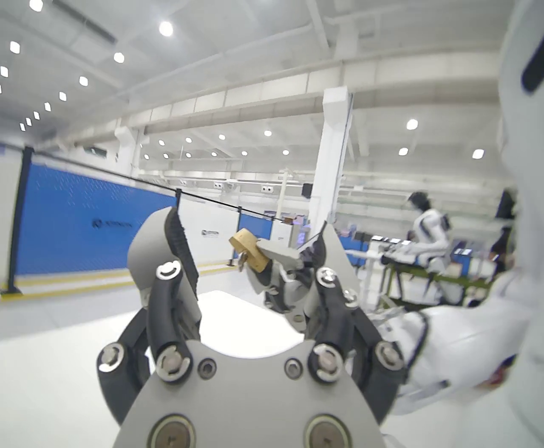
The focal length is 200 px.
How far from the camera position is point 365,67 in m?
6.083

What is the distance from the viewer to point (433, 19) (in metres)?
4.650

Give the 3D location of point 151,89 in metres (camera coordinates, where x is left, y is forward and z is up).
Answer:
(5.104, 9.365, 6.588)

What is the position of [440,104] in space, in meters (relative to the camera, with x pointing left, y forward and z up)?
(-5.677, 5.841, 3.791)

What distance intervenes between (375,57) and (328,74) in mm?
1452

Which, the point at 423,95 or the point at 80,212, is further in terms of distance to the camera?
the point at 423,95

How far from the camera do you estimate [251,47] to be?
22.719 ft

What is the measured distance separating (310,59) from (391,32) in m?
2.596

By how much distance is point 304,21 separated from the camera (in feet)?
19.134

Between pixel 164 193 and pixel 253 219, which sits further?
pixel 253 219

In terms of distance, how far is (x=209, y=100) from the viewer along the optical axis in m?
8.701

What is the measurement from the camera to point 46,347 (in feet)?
1.128

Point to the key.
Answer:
(242, 260)

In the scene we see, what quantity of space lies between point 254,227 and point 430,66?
22.501 ft

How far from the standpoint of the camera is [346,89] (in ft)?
19.501

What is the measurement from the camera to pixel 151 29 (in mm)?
6497

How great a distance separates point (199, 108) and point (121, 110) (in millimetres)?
4741

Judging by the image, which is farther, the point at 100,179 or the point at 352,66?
the point at 352,66
